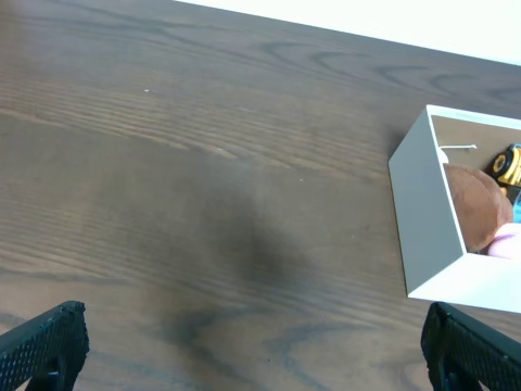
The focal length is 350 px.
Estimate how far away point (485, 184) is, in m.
0.35
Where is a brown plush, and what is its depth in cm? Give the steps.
Pixel: (482, 204)
Edges: (472, 169), (492, 239)
Size in the image = √((492 − 472)² + (239 − 169)²) = 73 px
True size ≈ 7.3 cm
Depth = focal length × true size ÷ size in the image = 350 × 7.3 ÷ 73 = 35.0 cm
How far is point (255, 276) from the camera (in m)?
0.36
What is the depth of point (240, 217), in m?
0.40
